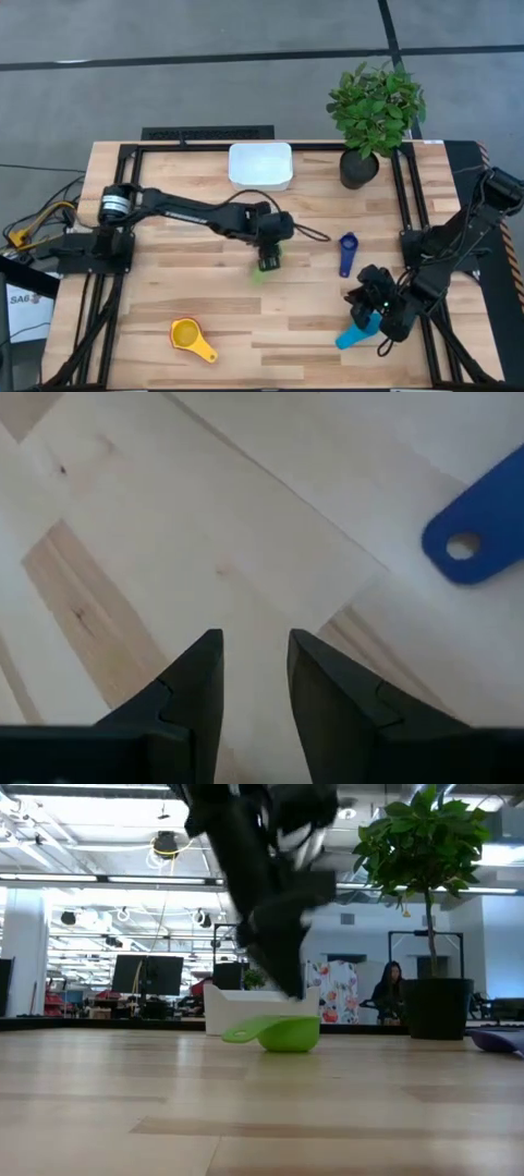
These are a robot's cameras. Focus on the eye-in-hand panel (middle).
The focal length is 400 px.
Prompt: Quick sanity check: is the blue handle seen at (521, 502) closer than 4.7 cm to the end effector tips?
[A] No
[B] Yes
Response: A

